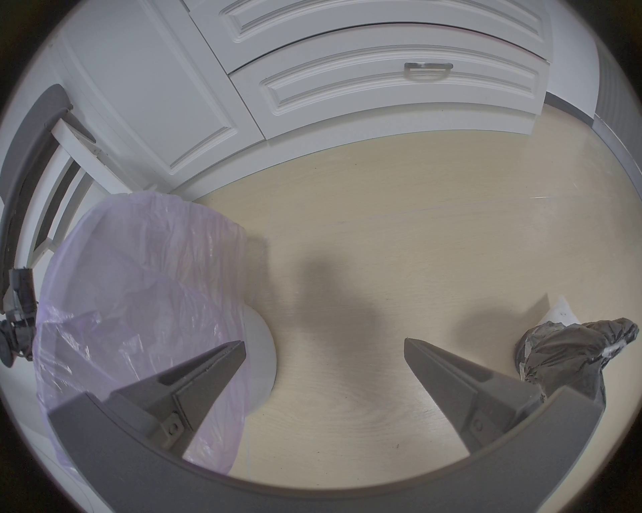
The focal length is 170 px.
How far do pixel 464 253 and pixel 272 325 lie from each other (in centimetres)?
29.9

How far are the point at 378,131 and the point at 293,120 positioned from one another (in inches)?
8.17

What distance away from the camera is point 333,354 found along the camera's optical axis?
0.202 m

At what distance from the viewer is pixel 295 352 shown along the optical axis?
216 mm

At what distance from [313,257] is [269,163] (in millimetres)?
350

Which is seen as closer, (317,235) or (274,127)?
(317,235)

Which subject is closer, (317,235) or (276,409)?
(276,409)

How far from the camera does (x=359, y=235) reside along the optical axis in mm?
269

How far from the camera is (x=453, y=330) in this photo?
0.168 metres

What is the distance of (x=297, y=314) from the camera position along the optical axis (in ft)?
0.793

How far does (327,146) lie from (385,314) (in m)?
0.421

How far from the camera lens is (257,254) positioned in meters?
0.318

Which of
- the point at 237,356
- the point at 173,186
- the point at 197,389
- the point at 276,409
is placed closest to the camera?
the point at 197,389

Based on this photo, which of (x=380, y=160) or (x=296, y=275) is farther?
(x=380, y=160)

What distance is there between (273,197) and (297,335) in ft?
0.997

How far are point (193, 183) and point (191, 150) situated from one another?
0.480 ft

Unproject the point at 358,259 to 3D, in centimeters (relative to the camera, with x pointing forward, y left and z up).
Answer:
(25.1, -5.5, -0.4)

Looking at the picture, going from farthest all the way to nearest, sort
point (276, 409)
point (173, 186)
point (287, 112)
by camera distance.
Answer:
point (173, 186), point (287, 112), point (276, 409)

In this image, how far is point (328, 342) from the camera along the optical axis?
0.692ft

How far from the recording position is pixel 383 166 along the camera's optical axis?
32.5 centimetres

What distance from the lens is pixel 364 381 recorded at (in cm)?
17.6

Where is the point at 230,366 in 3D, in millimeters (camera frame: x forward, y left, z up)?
(72, 46, -55)

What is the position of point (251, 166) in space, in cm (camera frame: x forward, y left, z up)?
(45.6, 20.7, 26.7)
